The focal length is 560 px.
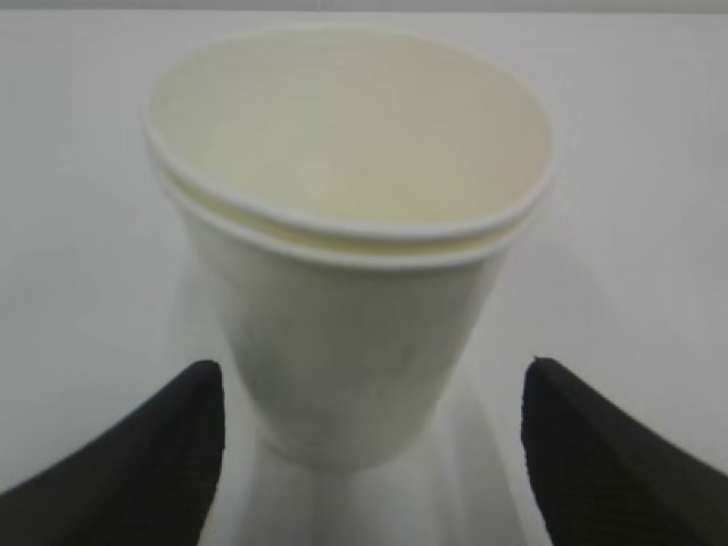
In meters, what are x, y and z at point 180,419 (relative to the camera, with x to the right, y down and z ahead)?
(-0.030, 0.027, 0.093)

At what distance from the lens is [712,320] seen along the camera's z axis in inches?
7.34

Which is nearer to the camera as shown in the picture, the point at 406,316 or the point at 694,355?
the point at 406,316

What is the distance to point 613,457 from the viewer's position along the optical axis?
0.264 ft

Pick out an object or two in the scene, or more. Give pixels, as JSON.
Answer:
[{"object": "cup", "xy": [348, 245]}]

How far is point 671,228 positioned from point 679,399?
8.4 cm

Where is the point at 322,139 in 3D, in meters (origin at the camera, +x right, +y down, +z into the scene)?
(-0.010, -0.028, 0.138)

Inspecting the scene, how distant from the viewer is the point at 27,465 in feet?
0.452

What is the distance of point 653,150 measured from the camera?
0.864ft

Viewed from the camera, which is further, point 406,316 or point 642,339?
point 642,339

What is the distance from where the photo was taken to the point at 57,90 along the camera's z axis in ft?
0.896

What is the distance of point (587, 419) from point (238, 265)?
0.199ft

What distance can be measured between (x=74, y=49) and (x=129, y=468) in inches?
11.73

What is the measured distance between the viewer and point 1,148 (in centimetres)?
23.5

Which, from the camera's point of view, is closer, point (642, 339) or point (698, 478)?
point (698, 478)

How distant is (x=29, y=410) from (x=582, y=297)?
170 millimetres

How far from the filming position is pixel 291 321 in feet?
0.316

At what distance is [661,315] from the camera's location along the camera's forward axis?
0.187 metres
